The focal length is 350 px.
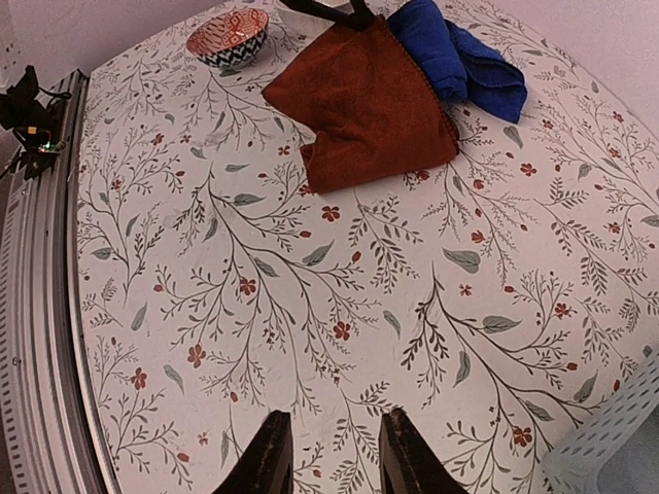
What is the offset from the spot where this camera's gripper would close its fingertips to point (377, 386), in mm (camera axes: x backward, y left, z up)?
(-146, -32, -51)

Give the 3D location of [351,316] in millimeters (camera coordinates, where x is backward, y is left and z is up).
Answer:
(-266, -16, -55)

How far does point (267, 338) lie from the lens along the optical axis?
0.266m

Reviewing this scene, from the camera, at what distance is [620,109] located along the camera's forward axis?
0.327 meters

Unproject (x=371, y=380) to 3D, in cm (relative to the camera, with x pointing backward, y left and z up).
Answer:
(-24.2, -2.9, -9.9)

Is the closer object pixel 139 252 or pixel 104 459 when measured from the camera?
pixel 104 459

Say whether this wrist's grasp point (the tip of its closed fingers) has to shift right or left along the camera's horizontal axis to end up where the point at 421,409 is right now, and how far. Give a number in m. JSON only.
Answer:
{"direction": "right", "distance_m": 0.064}

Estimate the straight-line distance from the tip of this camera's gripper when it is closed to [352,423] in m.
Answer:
0.157

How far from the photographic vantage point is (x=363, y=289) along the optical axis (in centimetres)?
27.4

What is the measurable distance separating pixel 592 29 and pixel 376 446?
1.785 feet

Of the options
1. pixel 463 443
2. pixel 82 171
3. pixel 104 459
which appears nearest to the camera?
pixel 463 443

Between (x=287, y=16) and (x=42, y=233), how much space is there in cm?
43.1

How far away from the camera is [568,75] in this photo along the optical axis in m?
0.360

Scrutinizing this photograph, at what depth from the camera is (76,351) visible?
0.292 metres

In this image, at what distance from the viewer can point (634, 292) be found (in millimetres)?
234

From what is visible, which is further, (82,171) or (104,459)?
(82,171)

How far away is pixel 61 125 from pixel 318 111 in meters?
0.492

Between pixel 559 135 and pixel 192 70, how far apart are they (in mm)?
500

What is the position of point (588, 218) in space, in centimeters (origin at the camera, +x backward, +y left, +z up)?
(-27.2, -24.5, 2.5)

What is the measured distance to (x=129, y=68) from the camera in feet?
1.645

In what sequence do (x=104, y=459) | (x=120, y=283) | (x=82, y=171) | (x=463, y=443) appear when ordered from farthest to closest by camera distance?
(x=82, y=171) > (x=120, y=283) > (x=104, y=459) > (x=463, y=443)

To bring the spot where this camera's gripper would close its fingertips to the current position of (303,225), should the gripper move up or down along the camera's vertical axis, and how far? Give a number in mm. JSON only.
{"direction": "up", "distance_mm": 69}

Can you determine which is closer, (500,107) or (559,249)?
(559,249)

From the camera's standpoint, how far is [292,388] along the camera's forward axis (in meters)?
0.246

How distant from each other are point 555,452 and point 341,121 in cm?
31.7

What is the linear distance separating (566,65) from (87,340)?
2.218ft

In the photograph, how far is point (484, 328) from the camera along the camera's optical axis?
246 millimetres
